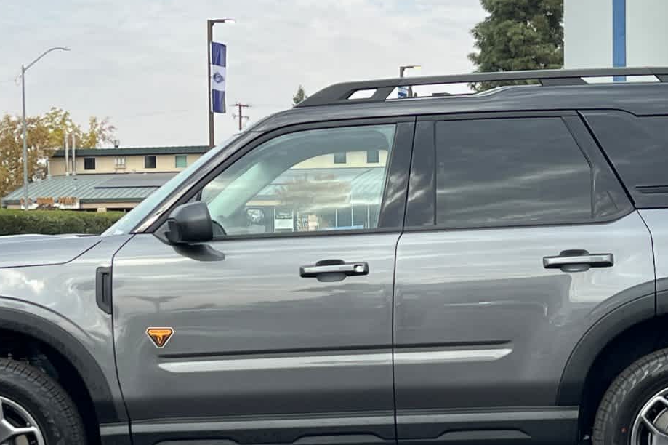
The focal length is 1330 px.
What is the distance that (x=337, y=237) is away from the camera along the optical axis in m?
5.95

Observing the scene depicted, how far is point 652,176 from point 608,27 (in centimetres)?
732

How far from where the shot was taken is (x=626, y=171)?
6056 millimetres

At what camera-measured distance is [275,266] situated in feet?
19.3

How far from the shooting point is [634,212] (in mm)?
5989

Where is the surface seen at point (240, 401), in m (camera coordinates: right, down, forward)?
(-0.41, 0.78, 5.82)

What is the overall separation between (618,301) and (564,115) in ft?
3.01

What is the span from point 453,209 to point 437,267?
32 cm

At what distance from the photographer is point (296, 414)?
5.84 m

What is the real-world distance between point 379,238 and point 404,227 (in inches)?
5.1

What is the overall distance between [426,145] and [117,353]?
1.69 meters

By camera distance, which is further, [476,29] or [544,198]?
[476,29]

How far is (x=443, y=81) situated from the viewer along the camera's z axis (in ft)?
20.2

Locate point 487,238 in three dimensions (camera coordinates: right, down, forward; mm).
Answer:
(683, 70, 5917)

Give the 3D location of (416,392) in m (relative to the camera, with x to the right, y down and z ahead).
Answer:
(0.36, 0.75, 5.82)

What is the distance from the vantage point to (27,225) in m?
46.0

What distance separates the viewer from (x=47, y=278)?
5.95 meters

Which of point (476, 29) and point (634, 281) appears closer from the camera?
point (634, 281)

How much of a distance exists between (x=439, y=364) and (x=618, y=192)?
114cm

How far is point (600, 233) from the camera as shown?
5935 mm

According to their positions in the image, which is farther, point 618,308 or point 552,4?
point 552,4
